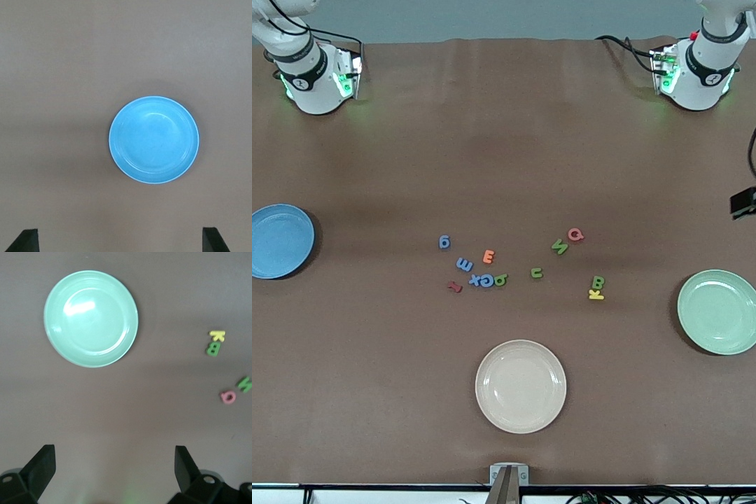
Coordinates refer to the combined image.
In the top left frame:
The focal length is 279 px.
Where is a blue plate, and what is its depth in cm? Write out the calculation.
Location: (154, 139)
Endpoints: (108, 140), (199, 140)
Size in the image = 199 − 108 = 91 px
Real size ≈ 19.8 cm
Distance = focal length × real size / size in the image = 279 × 19.8 / 91 = 60.7 cm
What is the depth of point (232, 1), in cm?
56.7
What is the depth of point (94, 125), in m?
0.638
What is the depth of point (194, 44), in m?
0.589
